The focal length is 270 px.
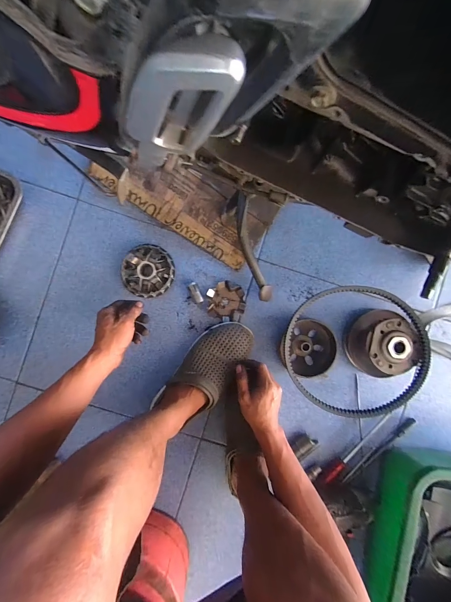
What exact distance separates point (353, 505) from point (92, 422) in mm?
529

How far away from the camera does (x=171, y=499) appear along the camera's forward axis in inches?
22.85

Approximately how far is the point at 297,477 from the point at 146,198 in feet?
1.89

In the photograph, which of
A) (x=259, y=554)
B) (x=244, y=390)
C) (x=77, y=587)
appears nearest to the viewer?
(x=77, y=587)

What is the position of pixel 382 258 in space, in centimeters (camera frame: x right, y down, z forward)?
(33.9, -9.2, 58.3)

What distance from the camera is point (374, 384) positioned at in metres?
0.58

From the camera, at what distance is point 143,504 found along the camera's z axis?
235mm

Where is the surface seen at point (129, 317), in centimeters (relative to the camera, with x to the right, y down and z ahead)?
(-16.1, 2.7, 45.4)

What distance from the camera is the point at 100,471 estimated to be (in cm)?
20.5

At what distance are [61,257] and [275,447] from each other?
55.5 centimetres

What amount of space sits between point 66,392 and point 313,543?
13.90 inches

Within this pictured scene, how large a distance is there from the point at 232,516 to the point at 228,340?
37.3cm

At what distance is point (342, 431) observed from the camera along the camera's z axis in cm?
58.3

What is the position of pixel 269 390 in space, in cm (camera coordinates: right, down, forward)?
(7.6, 15.5, 46.7)

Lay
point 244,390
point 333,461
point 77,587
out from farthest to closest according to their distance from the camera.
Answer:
point 333,461 > point 244,390 > point 77,587

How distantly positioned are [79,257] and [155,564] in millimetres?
589

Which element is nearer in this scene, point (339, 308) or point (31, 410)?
point (31, 410)

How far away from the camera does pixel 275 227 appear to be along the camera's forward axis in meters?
0.58

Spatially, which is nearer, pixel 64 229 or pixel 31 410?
pixel 31 410

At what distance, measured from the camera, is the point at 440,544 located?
1.826 ft

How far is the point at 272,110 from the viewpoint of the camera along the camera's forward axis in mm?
322

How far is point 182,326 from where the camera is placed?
571mm
